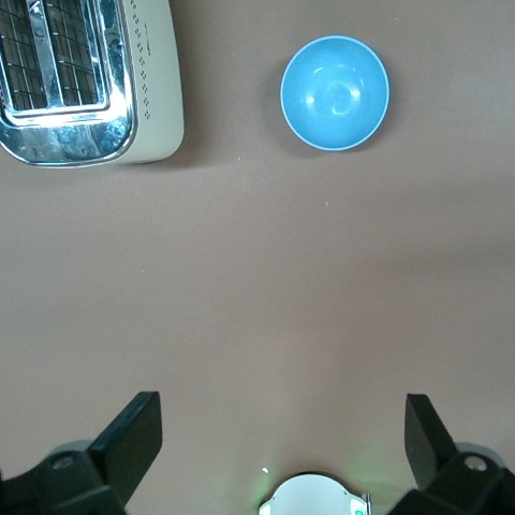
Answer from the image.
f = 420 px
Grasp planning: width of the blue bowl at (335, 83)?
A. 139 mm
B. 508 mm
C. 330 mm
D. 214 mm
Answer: A
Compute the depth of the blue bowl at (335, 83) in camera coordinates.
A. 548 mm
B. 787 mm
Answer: A
